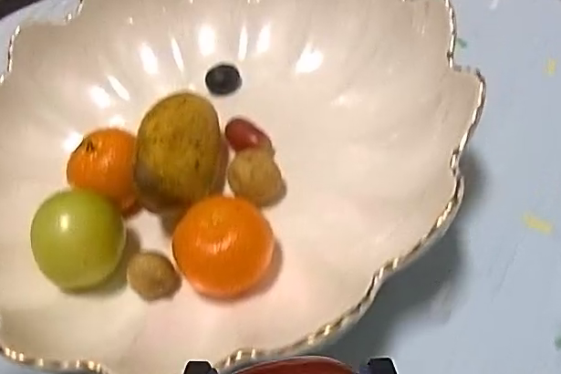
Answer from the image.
The side of the image the bowl at x=362, y=100 must move toward to reach the bigger orange at x=221, y=240 is the left.
To reach the green apple, the bigger orange at x=221, y=240 would have to move horizontally in the image, toward the left.
The vertical direction in the picture that takes the bowl at x=362, y=100 to the bigger orange at x=221, y=240 is down.
Vertical direction of the green apple from the bowl at x=362, y=100 in the frame: down
